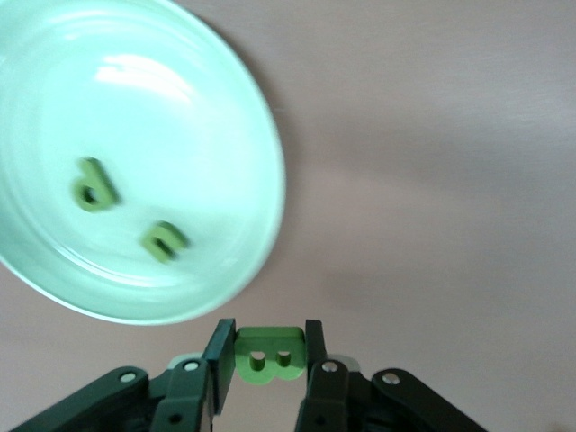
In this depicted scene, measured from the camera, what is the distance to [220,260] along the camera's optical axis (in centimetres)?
23.3

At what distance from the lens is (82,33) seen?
0.192 meters

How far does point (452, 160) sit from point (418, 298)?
97 mm

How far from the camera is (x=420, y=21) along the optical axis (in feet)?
0.610

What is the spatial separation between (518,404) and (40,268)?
1.206 ft

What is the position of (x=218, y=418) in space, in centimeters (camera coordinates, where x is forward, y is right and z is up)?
(29.6, -6.2, -17.0)

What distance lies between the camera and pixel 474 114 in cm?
20.0

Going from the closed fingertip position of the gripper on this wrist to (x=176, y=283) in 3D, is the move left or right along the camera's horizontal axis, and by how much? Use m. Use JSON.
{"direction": "left", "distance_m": 0.069}

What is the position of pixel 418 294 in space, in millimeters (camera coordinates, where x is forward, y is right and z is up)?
(243, 89, -52)

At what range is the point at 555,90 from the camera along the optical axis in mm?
194

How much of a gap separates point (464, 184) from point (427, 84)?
2.56 inches

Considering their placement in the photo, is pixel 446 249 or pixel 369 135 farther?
pixel 446 249

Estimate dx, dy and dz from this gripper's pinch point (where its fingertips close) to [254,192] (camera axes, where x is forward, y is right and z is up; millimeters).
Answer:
(50, -12, 79)

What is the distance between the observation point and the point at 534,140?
20.3 cm

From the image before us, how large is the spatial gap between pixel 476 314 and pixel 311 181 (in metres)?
0.152

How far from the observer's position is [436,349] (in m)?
0.258

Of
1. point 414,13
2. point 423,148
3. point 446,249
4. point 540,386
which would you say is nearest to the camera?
point 414,13

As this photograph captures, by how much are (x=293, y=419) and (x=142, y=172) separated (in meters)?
0.232

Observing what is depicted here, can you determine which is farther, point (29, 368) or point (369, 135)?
point (29, 368)

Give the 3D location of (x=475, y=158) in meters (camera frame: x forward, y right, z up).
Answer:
(0.209, 0.111, 0.037)

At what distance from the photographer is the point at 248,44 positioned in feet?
0.639

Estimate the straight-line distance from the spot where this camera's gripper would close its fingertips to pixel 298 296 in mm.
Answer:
87

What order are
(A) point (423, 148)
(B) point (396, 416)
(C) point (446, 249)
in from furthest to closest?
1. (C) point (446, 249)
2. (A) point (423, 148)
3. (B) point (396, 416)

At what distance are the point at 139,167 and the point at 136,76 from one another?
5.4cm

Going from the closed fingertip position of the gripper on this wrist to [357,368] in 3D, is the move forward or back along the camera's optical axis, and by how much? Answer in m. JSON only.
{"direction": "back", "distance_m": 0.020}

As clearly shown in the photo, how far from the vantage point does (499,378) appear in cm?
26.4

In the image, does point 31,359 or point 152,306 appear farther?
point 31,359
